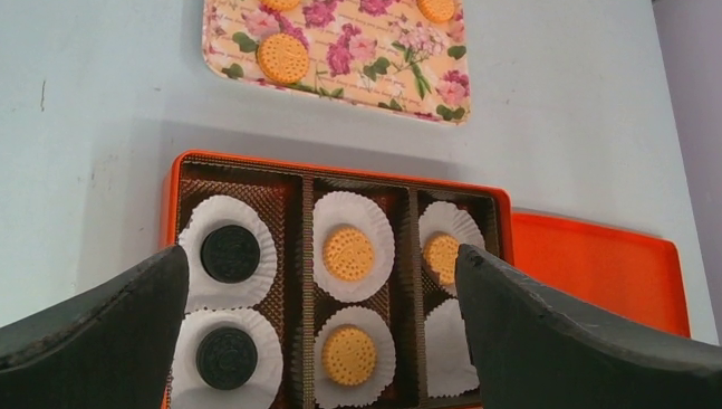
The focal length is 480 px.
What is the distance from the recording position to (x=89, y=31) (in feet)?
1.209

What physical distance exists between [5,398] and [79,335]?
0.065 ft

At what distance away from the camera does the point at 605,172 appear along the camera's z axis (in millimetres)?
670

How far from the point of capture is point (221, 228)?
0.375 m

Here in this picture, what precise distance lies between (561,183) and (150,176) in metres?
0.487

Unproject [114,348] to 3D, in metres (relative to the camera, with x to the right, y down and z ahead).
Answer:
(-0.050, 0.029, 0.094)

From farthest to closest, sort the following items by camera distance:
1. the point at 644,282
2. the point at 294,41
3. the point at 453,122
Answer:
the point at 644,282
the point at 453,122
the point at 294,41

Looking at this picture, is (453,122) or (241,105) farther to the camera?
(453,122)

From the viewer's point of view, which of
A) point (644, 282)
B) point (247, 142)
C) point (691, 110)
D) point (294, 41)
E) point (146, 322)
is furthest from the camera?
point (691, 110)

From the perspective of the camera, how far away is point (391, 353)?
1.396 feet

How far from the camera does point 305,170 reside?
38.4cm

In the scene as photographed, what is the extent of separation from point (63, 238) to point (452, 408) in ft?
1.105

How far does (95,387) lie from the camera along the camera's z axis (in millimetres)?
86

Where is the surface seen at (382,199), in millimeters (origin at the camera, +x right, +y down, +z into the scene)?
(19, -5, 457)

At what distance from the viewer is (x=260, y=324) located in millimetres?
377

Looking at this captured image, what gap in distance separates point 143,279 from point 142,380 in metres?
0.023

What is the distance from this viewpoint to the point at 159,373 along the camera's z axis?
11.9 cm

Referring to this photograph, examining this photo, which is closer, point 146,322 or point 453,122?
point 146,322

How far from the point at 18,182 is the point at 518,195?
1.630 feet

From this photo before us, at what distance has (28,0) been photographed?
34.9 cm

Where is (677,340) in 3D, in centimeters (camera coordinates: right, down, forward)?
(5.2, 2.2, 8.2)

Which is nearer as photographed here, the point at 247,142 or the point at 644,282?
the point at 247,142

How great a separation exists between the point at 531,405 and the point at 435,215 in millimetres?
389
